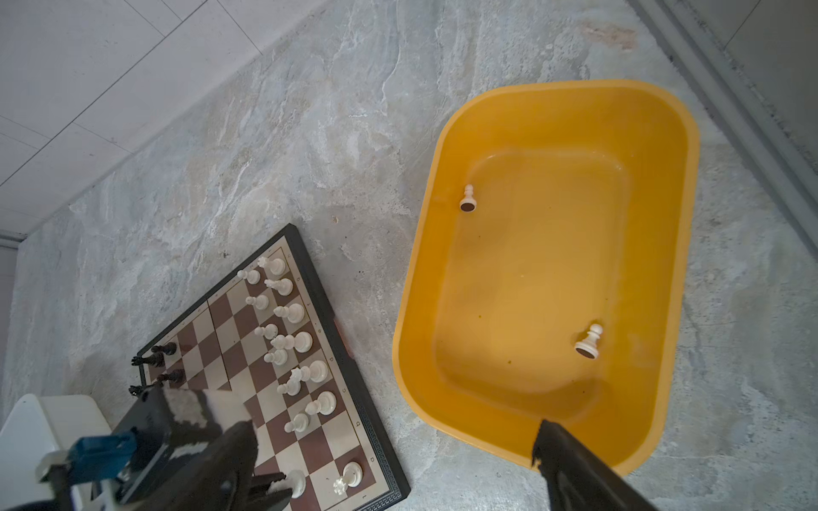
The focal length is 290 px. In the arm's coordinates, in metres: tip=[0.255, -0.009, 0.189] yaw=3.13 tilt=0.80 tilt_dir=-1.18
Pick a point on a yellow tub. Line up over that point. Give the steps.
Yellow tub: pixel (663, 132)
Spot straight below the gripper: (465, 385)
Error right in the picture ≈ 0.148 m
Error up in the picture ≈ 0.159 m
Picture right, in the arm's axes = (cos(yaw), sin(yaw)) = (cos(3.13), sin(3.13)) = (-1.000, 0.012)
Picture up, in the arm's axes = (-sin(yaw), cos(yaw)) = (-0.012, -1.000)
Move = error right * picture right + error up * picture up = 0.148 * (-1.000, 0.012) + 0.159 * (-0.012, -1.000) = (-0.150, -0.157) m
Goal = tip + move = (0.255, -0.009) + (-0.150, -0.157) = (0.105, -0.166) m
Length of the move = sqrt((-0.150)^2 + (-0.157)^2) = 0.217 m
Lined up to begin with (within 0.02 m)? 0.217 >= 0.02, so no
